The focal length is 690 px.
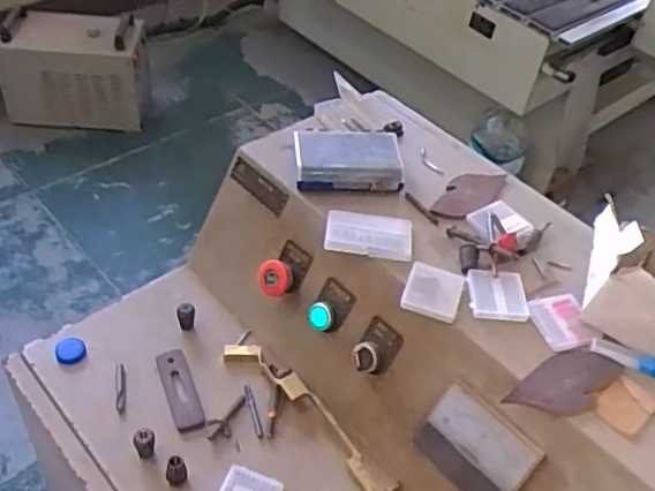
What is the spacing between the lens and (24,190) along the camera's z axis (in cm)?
228.7

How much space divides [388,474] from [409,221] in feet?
0.846

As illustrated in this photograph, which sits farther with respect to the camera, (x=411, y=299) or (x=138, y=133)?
(x=138, y=133)

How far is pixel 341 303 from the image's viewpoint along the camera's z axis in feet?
2.351

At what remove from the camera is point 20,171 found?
2358 millimetres

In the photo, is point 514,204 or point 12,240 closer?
point 514,204

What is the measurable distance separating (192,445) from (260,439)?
2.70 inches

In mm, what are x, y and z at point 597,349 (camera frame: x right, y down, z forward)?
(248, 96, 628)

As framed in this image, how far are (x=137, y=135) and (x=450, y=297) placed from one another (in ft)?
6.757

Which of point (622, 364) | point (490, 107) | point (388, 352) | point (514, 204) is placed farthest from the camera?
point (490, 107)

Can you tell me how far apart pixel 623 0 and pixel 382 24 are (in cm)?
77.4

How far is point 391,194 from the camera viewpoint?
2.504 feet

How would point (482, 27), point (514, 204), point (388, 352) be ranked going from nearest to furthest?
point (388, 352)
point (514, 204)
point (482, 27)

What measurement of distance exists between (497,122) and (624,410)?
188.3 cm

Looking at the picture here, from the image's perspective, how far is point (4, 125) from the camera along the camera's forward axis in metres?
2.475

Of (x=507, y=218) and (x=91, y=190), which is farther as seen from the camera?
(x=91, y=190)

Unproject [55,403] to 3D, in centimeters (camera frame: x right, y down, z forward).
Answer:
(-28.2, 16.5, 71.3)

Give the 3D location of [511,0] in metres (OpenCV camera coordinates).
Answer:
(0.543, -0.724, 2.025)

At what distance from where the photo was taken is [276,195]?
76.9 centimetres

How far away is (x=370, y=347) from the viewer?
0.684 m

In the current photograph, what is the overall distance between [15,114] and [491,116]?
1784 millimetres

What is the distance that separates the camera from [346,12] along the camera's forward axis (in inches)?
99.46

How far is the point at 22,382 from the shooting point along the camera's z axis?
725mm
